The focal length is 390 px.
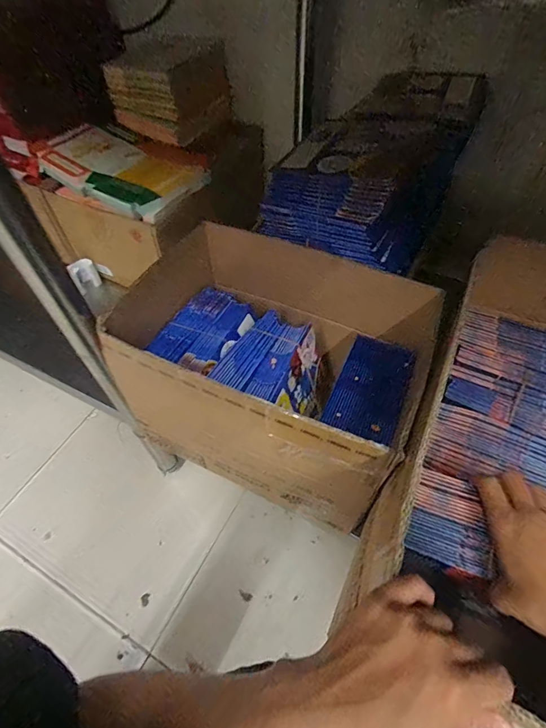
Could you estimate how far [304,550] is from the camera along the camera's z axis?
679 millimetres

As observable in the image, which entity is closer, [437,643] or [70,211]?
[437,643]

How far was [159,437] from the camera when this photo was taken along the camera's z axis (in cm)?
57.9

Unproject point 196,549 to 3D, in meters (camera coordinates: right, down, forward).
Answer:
(-0.137, 0.331, 0.693)

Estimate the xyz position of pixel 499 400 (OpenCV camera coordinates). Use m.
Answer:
(0.270, 0.043, 0.461)

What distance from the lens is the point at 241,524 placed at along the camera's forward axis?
2.335 feet

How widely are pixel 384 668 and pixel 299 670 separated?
5.1cm

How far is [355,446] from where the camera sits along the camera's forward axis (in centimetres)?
35.1

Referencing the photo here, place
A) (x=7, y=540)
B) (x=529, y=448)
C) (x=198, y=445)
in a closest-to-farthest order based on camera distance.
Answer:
(x=529, y=448), (x=198, y=445), (x=7, y=540)

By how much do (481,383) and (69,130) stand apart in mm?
789

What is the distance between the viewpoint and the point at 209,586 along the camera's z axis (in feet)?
2.165

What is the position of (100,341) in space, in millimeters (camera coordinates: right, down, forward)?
(-187, -24, 419)

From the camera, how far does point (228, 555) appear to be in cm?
68.7

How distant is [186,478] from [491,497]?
574mm

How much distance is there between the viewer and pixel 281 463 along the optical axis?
43.8cm

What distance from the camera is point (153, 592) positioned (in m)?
0.658

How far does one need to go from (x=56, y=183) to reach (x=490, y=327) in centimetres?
77.8

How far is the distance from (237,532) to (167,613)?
165 mm

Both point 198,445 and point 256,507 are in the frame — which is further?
point 256,507

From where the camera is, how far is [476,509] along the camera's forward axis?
13.42 inches

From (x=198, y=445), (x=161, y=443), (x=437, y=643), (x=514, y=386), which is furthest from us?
(x=161, y=443)

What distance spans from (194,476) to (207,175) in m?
0.598

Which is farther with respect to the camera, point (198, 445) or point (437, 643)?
point (198, 445)
